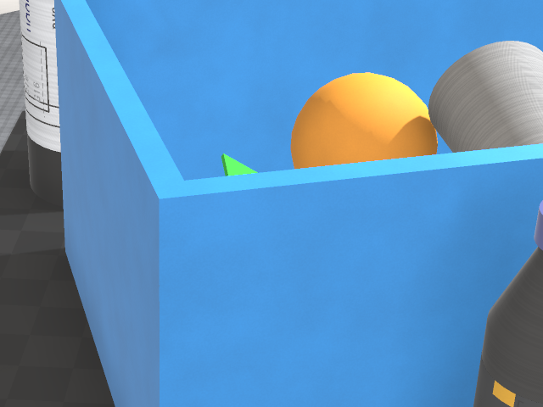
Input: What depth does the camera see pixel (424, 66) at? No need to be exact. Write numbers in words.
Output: seventy-three centimetres
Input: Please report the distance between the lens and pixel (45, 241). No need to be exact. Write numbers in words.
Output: seventy-four centimetres
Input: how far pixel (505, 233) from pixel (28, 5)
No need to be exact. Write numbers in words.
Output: thirty-seven centimetres
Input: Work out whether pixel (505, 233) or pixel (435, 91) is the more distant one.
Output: pixel (435, 91)
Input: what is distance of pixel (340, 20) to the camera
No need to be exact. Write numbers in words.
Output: seventy centimetres
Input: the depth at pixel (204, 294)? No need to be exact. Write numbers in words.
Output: forty-six centimetres
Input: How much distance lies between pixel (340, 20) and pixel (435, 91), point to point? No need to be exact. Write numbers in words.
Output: eleven centimetres
